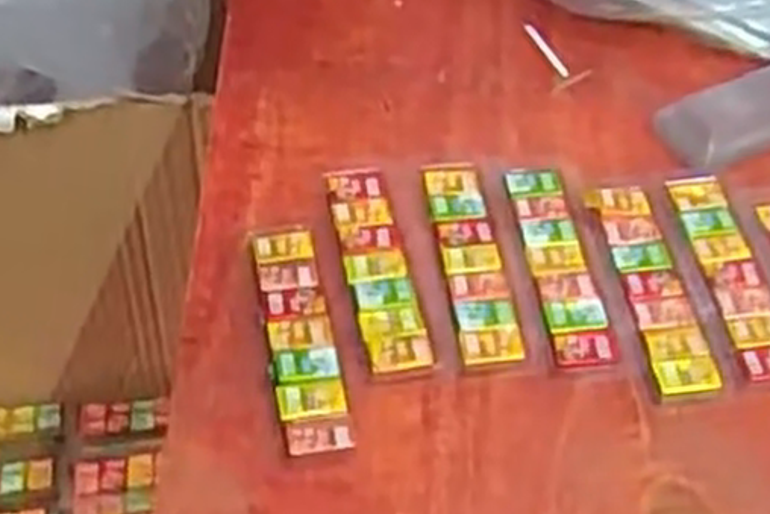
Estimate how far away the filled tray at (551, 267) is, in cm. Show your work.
Endpoints: (532, 168), (589, 367)
Physical size ≈ 9.0 cm
Apparent size = √((589 − 532)² + (367 − 168)²) = 207 px
Focal length ≈ 1170 px
Distance = focal length × physical size / apparent size = 1170 × 9.0 / 207 = 50.9 cm
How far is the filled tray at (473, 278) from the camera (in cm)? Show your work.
Endpoints: (450, 165), (497, 365)
Physical size ≈ 9.0 cm
Apparent size = √((497 − 450)² + (365 − 165)²) = 205 px
Distance = focal length × physical size / apparent size = 1170 × 9.0 / 205 = 51.4 cm
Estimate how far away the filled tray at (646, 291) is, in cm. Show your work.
Endpoints: (616, 186), (694, 395)
Physical size ≈ 9.7 cm
Apparent size = √((694 − 616)² + (395 − 186)²) = 223 px
Distance = focal length × physical size / apparent size = 1170 × 9.7 / 223 = 50.9 cm
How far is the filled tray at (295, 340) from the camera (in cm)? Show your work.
Endpoints: (277, 229), (321, 453)
Physical size ≈ 9.3 cm
Apparent size = √((321 − 277)² + (453 − 229)²) = 228 px
Distance = focal length × physical size / apparent size = 1170 × 9.3 / 228 = 47.7 cm
